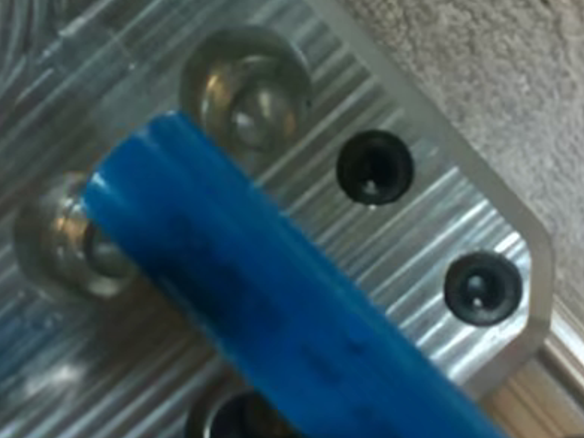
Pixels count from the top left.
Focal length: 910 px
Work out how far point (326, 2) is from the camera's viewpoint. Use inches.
5.1in
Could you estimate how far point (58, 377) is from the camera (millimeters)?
127mm
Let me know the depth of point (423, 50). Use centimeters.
18.2cm
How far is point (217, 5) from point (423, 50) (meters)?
0.066m
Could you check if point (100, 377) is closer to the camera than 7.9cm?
no
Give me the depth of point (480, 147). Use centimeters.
18.0cm
